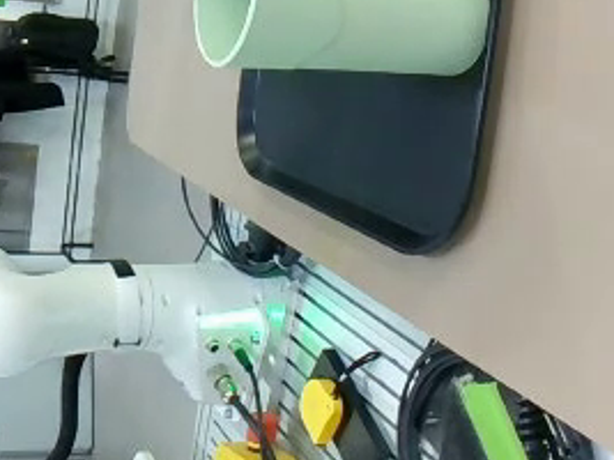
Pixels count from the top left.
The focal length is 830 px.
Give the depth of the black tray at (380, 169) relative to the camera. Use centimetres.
58.5
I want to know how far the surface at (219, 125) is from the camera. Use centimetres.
83.7
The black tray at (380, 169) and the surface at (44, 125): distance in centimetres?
381.8
